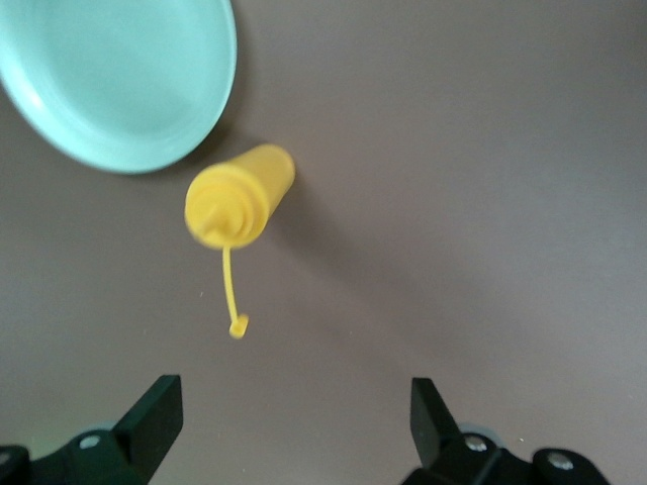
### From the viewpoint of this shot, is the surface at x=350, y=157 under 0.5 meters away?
yes

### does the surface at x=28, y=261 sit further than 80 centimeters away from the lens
no

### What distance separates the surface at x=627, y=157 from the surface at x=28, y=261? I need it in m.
0.57 meters or so.

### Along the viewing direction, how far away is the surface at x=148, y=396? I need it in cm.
It's roughly 13 centimeters from the lens.

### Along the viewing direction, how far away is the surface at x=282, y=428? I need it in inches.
It's 18 inches away.

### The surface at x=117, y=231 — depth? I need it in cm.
It's 38 centimeters away.

